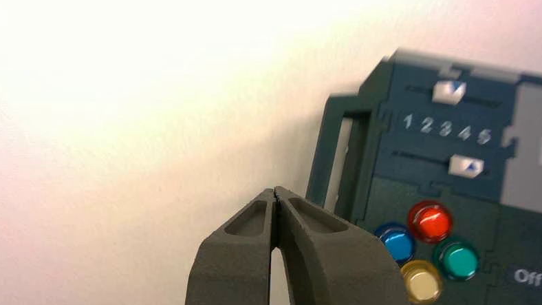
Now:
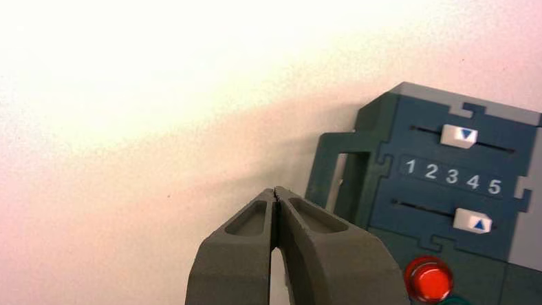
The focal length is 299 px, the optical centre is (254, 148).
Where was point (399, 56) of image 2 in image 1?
[396, 35]
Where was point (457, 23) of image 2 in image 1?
[447, 2]
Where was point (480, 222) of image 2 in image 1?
[472, 164]
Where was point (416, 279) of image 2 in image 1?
[418, 222]
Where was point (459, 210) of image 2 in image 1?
[453, 157]
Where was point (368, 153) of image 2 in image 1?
[369, 112]
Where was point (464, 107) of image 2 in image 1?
[454, 67]
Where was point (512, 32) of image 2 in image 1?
[500, 7]
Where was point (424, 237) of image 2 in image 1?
[423, 184]
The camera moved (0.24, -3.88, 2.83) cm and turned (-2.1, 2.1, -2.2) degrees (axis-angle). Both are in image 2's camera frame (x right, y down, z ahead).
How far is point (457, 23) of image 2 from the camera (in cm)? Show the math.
In image 1: (447, 2)
Lens distortion: small
Without the rotation = (447, 2) rotated by (2.1, -2.1, 2.2) degrees = (441, -1)
Parallax in y = -1 - 23 = -24 px
Pixels from centre = -1 - 148 = -149 px
Depth = (focal length * move down - pixels from centre * move ahead) / parallax = (299 * (-3.88) - (-149) * 2.83) / (-24) = (-1160.12 - (-421.67)) / (-24) = -738.45 / (-24) = 30.8 cm
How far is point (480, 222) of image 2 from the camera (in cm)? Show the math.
In image 1: (472, 164)
Lens distortion: small
Without the rotation = (472, 164) rotated by (2.1, -2.1, 2.2) degrees = (455, 161)
Parallax in y = 161 - 222 = -61 px
Pixels from centre = 161 - 148 = 13 px
Depth = (focal length * move down - pixels from centre * move ahead) / parallax = (299 * (-3.88) - 13 * 2.83) / (-61) = (-1160.12 - 36.79) / (-61) = -1196.91 / (-61) = 19.6 cm
